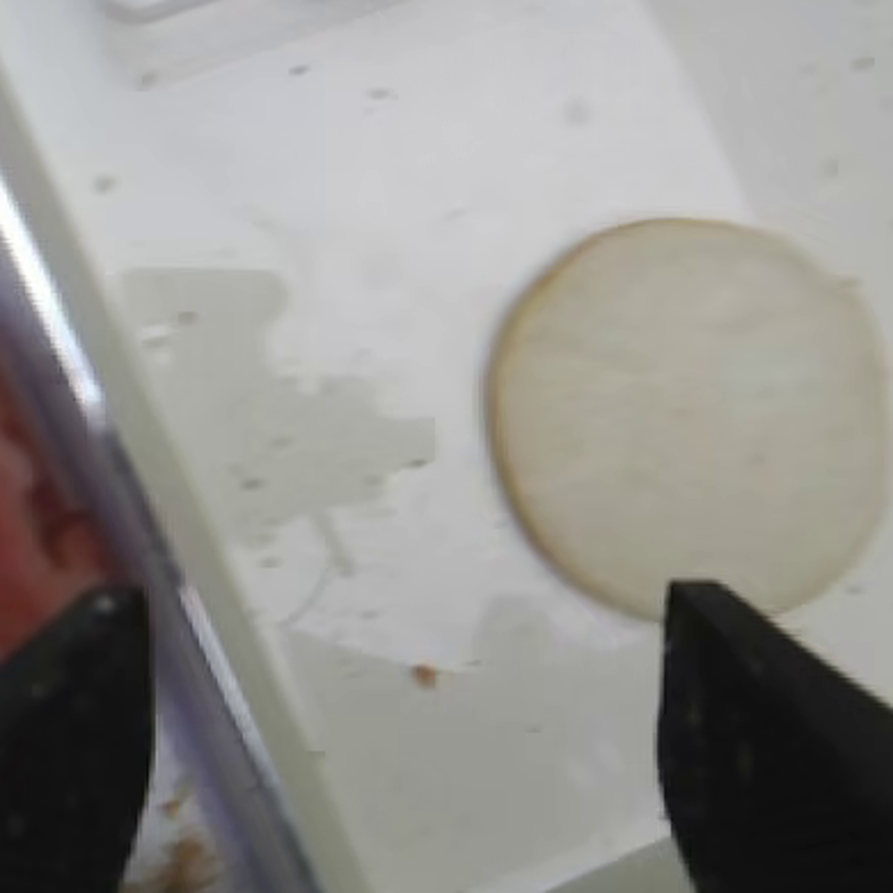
the tray at (x=294, y=188) relative to gripper (cm; count right and up and forward as positive)	[-2.3, 2.4, 14.8]
